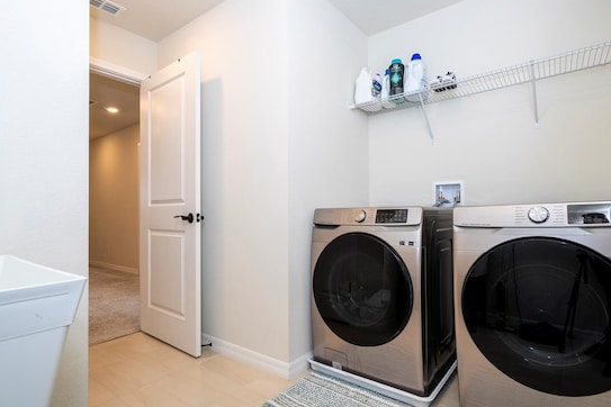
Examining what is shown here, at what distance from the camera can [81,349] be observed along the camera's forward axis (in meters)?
1.23

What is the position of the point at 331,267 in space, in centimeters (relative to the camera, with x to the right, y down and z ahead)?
(14, 34, 174)

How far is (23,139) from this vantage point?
1129mm

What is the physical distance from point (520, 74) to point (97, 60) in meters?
2.72

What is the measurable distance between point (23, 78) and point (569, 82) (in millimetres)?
2474

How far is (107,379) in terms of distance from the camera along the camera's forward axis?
69.9 inches

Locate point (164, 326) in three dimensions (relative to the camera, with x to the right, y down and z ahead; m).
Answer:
(-0.96, 0.84, 2.26)

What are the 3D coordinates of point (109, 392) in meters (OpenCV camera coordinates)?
(-0.96, 0.94, 1.64)

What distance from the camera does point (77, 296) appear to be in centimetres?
71

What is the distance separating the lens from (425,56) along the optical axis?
2230 mm

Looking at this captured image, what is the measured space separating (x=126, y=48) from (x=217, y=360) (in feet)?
7.58

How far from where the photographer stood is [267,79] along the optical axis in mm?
1891

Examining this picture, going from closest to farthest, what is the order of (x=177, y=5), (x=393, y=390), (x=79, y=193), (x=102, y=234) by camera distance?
(x=79, y=193) < (x=393, y=390) < (x=177, y=5) < (x=102, y=234)

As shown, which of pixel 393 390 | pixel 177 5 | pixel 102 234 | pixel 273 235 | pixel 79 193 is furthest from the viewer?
pixel 102 234

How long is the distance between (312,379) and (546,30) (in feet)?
7.55

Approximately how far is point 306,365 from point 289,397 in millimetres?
315

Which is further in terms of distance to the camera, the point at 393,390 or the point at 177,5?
the point at 177,5

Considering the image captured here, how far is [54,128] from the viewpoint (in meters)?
1.20

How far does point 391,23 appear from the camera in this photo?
233cm

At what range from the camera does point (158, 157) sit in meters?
2.39

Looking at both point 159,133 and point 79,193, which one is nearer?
point 79,193

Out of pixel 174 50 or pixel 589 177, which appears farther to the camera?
pixel 174 50

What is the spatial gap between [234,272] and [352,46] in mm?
1759
